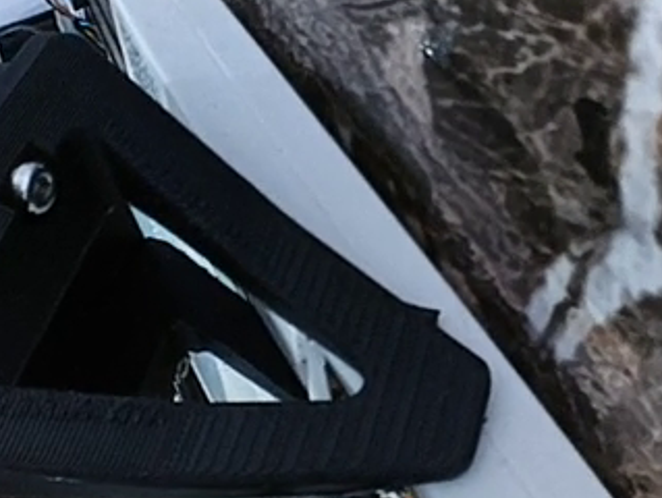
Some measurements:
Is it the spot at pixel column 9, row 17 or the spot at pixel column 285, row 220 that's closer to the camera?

The spot at pixel column 285, row 220

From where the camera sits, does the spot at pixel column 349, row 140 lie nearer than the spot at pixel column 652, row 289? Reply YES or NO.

NO

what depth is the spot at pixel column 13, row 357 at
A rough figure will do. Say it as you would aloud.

Three inches

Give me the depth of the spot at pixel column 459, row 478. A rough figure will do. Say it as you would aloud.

Three inches

